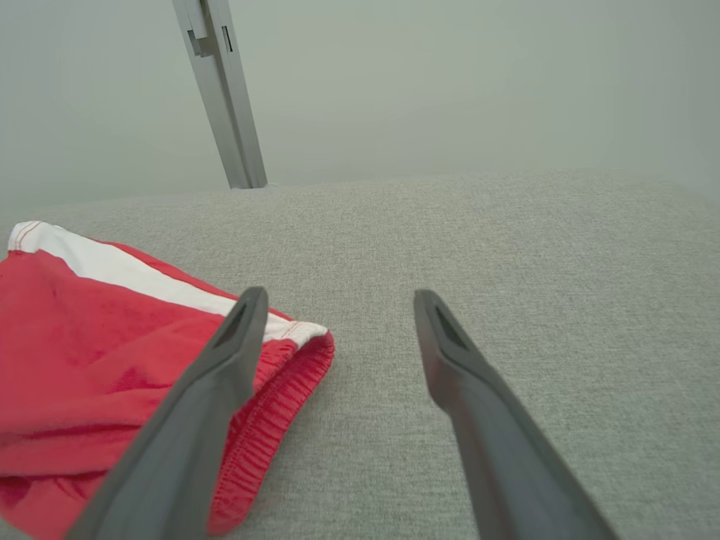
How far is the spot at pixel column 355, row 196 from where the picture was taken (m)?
0.362 m
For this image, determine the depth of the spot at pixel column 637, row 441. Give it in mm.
165 mm
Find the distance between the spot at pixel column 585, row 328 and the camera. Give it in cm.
21.4 cm
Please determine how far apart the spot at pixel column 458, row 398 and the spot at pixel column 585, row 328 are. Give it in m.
0.172 m
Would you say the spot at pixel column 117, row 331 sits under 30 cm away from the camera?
Yes
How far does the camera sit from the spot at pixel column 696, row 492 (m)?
0.149 m
